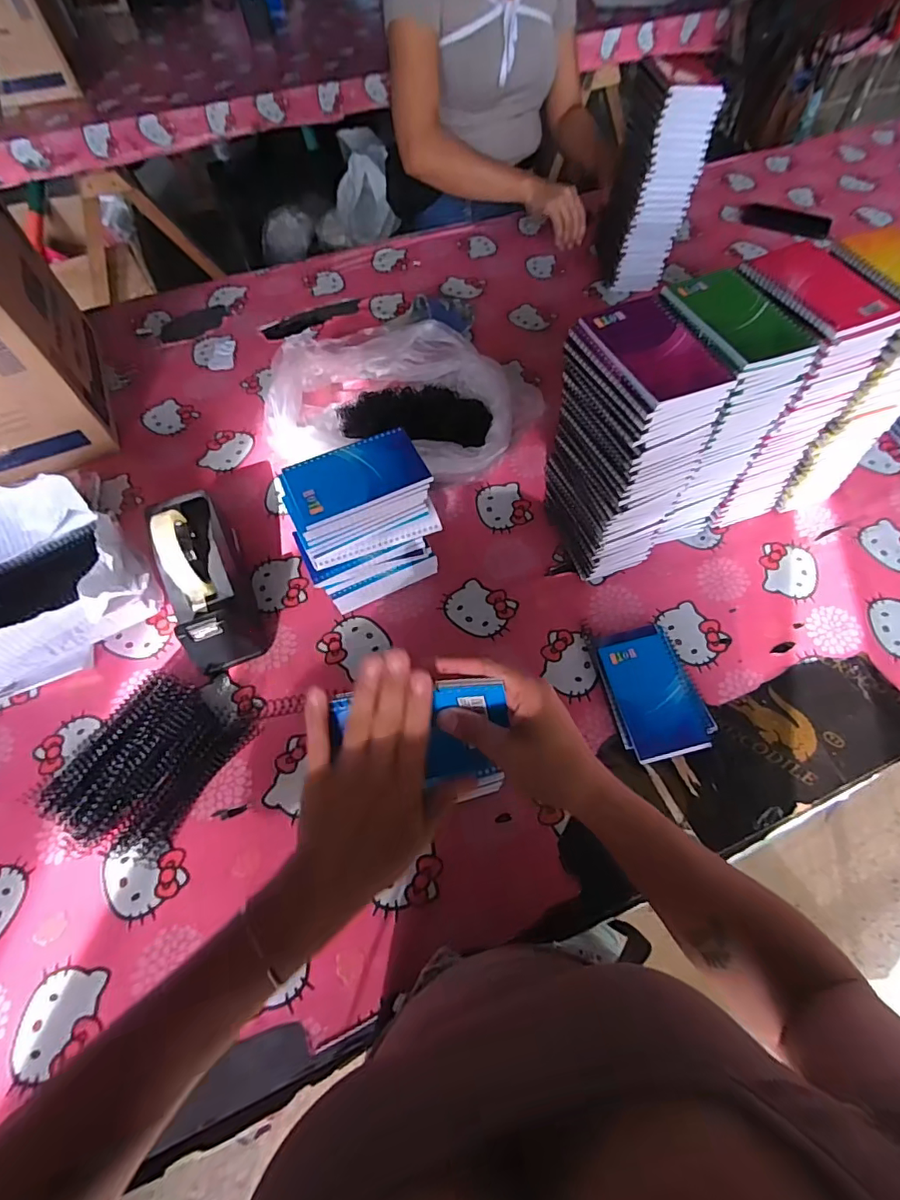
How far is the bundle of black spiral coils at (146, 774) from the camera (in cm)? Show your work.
Endpoints: (210, 686), (78, 844)
True span ~ 21.3 cm
Span in pixels = sqrt((210 - 78)**2 + (844 - 686)**2) = 206 px
Focal length ~ 520 px
Distance from the camera = focal length * true span / span in pixels = 520 * 21.3 / 206 = 53.8 cm
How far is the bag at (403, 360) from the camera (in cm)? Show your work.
Endpoints: (265, 388), (542, 409)
True span ~ 40.2 cm
Span in pixels = sqrt((542 - 265)**2 + (409 - 388)**2) = 278 px
Distance from the camera = focal length * true span / span in pixels = 520 * 40.2 / 278 = 75.2 cm
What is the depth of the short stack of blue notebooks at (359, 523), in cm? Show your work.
Endpoints: (338, 448), (392, 594)
True span ~ 17.6 cm
Span in pixels = sqrt((392 - 338)**2 + (594 - 448)**2) = 156 px
Distance from the camera = focal length * true span / span in pixels = 520 * 17.6 / 156 = 58.7 cm
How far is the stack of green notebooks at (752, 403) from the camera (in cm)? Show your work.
Endpoints: (714, 271), (711, 527)
True span ~ 29.1 cm
Span in pixels = sqrt((714 - 711)**2 + (527 - 271)**2) = 256 px
Distance from the camera = focal length * true span / span in pixels = 520 * 29.1 / 256 = 59.1 cm
